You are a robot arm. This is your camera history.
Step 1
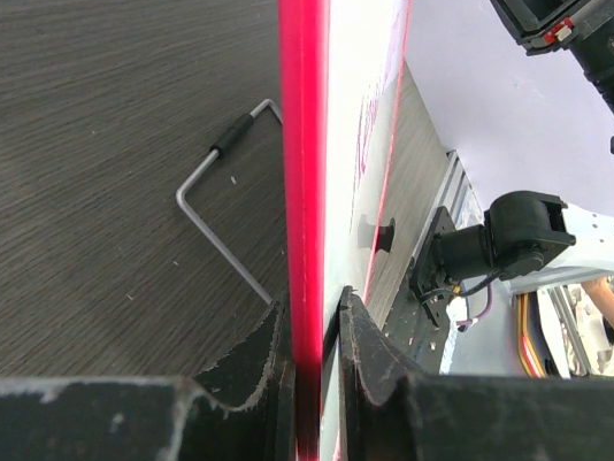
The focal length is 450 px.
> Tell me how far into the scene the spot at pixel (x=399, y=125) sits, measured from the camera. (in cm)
Roughly 61.6 centimetres
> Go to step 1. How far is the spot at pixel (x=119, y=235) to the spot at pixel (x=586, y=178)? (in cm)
Roughly 78.1 centimetres
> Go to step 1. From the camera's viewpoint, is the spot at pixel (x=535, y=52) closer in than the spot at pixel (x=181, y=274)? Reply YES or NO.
NO
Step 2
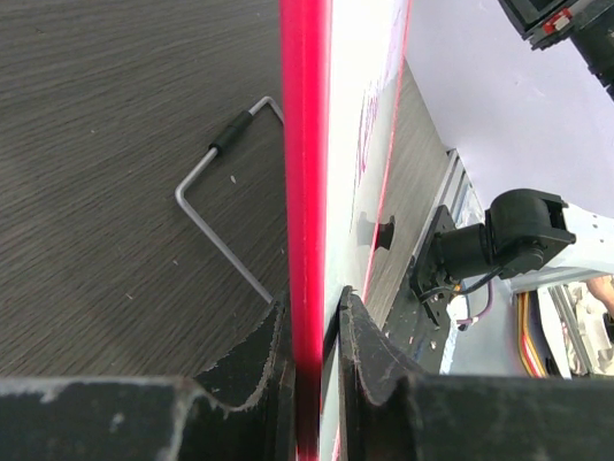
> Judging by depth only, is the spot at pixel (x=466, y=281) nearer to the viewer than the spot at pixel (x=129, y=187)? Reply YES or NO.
NO
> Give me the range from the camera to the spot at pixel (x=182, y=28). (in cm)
Roughly 31.5 centimetres
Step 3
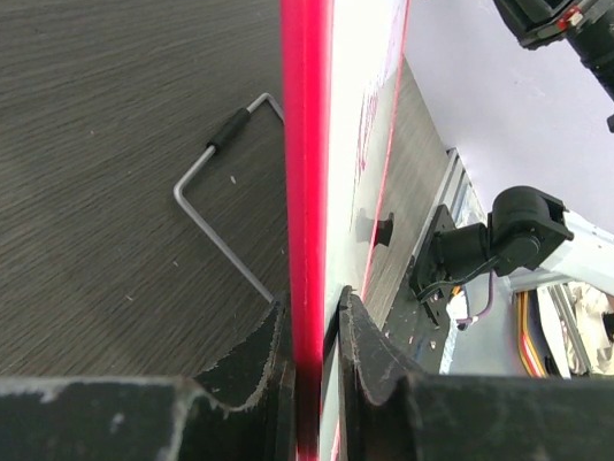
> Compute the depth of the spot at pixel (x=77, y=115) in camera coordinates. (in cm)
Roughly 23.3 centimetres
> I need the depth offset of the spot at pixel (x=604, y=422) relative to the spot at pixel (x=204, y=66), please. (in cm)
Roughly -29.2 centimetres
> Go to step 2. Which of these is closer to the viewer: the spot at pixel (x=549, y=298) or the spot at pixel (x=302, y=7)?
The spot at pixel (x=302, y=7)
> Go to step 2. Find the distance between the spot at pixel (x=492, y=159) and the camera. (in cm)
Roughly 78.2 centimetres
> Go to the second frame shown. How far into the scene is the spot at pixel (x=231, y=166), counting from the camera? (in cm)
Roughly 31.4 centimetres
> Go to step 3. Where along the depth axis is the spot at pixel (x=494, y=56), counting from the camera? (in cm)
Roughly 70.0 centimetres
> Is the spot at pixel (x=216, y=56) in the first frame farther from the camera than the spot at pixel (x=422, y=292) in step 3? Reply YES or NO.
NO
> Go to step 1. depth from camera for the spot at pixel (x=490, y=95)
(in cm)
Roughly 73.9 centimetres
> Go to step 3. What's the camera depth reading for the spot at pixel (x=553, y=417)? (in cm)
Roughly 3.1 centimetres
